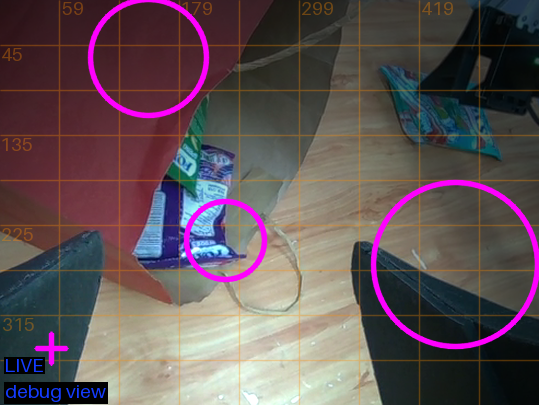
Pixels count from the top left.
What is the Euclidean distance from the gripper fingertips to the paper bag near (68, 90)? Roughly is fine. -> 17 cm in a straight line.
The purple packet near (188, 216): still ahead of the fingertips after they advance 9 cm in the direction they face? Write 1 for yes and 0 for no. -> 1
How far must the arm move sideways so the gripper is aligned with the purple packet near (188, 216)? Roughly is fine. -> Estimate: 4 cm to the left.
